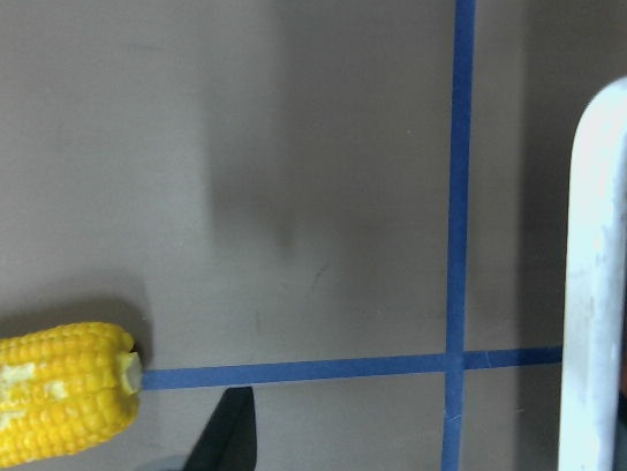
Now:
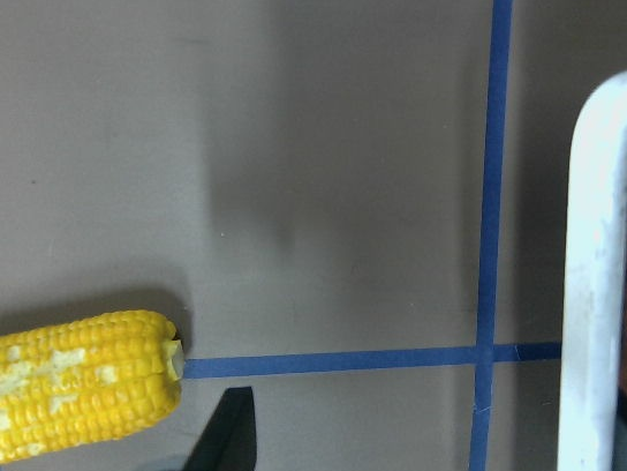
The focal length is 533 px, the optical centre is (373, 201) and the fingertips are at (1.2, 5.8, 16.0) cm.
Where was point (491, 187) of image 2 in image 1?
[457, 192]
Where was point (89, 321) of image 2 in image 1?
[41, 334]
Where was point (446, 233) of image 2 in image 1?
[413, 239]
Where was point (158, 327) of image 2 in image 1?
[112, 339]
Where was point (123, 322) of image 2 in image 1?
[75, 335]
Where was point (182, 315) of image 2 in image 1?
[141, 326]
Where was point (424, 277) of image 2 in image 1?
[391, 284]
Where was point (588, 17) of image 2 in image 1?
[556, 18]
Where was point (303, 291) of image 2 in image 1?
[267, 300]
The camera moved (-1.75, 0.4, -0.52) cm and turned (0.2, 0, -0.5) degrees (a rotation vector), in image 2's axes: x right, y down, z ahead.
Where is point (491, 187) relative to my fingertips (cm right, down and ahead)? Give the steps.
Match in image 1: (457, 192)
Lens distortion: small
Corrected for the turn = (457, 192) rotated by (-0.2, 0, 0.5) degrees = (457, 195)
Shift in x = 457 − 491 = -34 px
Pixels from centre = 457 − 373 = 84 px
Depth = (focal length × move right − pixels from centre × move ahead) ÷ shift = (533 × (-1.75) − 84 × (-0.52)) ÷ (-34) = (-932.75 − (-43.68)) ÷ (-34) = -889.07 ÷ (-34) = 26.1 cm
Right of the camera = (x − centre x) × depth ÷ focal length = (491 − 373) × 26.1 ÷ 533 = 5.8 cm
Down from the camera = (y − centre y) × depth ÷ focal length = (187 − 201) × 26.1 ÷ 533 = -0.7 cm
From the fingertips = (right, down, depth) − fingertips = (5.8, -0.7, 26.1) − (1.2, 5.8, 16.0) = (4.6, -6.5, 10.1) cm
Between the fingers? no
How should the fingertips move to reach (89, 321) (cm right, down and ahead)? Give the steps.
Match in image 1: (41, 334)
Lens distortion: small
Corrected for the turn = (41, 334) rotated by (-0.2, 0, 0.5) degrees = (40, 333)
Shift in x = 40 − 89 = -49 px
Pixels from centre = 40 − 373 = -333 px
Depth = (focal length × move right − pixels from centre × move ahead) ÷ shift = (533 × (-1.75) − (-333) × (-0.52)) ÷ (-49) = (-932.75 − 173.16) ÷ (-49) = -1105.91 ÷ (-49) = 22.6 cm
Right of the camera = (x − centre x) × depth ÷ focal length = (89 − 373) × 22.6 ÷ 533 = -12.0 cm
Down from the camera = (y − centre y) × depth ÷ focal length = (321 − 201) × 22.6 ÷ 533 = 5.1 cm
From the fingertips = (right, down, depth) − fingertips = (-12.0, 5.1, 22.6) − (1.2, 5.8, 16.0) = (-13.2, -0.7, 6.6) cm
Between the fingers? no
